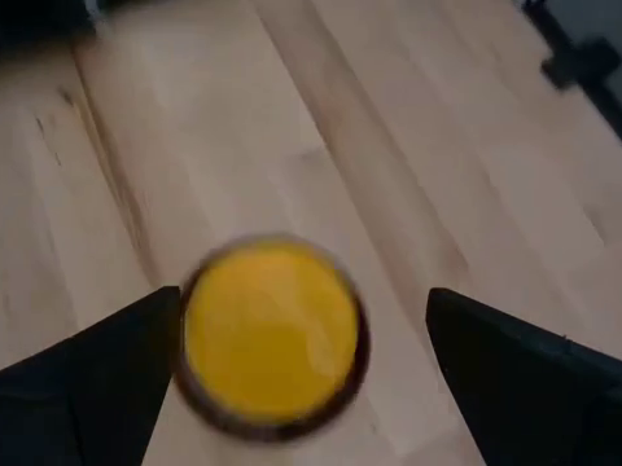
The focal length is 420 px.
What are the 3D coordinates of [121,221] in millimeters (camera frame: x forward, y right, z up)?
(252, -118, 7)

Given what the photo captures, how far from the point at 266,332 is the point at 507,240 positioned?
219 millimetres

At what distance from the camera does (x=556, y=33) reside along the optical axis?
33.8cm

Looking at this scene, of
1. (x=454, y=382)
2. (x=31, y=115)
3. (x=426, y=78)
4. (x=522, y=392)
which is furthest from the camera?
(x=426, y=78)

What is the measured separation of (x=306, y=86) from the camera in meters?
0.299

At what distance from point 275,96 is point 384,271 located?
0.465ft

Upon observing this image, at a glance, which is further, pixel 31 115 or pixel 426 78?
pixel 426 78

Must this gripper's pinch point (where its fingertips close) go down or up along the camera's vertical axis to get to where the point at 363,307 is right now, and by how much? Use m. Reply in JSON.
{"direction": "down", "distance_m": 0.024}

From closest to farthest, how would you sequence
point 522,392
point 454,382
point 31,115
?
1. point 522,392
2. point 454,382
3. point 31,115

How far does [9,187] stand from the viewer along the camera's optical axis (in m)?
0.249

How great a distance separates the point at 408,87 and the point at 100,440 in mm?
301

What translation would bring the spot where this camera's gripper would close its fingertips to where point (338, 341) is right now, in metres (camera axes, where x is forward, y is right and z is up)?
(0.004, 0.007, -0.009)

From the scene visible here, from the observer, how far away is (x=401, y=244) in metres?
0.270

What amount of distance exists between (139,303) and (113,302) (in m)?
0.170

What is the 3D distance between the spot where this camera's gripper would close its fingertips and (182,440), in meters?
0.158

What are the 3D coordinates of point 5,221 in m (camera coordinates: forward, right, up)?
(0.242, -0.189, 0.007)

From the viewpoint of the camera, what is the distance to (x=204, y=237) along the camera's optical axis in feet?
0.837

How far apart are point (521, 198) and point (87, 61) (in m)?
0.314

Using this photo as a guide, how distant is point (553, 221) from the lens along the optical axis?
0.947ft

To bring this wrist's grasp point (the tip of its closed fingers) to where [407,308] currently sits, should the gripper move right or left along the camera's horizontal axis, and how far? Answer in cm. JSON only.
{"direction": "right", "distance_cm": 5.7}

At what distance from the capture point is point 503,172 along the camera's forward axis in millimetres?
296

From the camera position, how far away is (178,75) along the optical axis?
11.40 inches

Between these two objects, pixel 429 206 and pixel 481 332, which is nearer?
pixel 481 332

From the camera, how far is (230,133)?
28.0cm

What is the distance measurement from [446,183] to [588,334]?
0.410 feet

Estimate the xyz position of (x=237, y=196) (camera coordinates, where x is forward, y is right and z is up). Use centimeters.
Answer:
(26.7, -4.7, 2.4)

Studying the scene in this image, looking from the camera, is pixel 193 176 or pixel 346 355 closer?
pixel 346 355
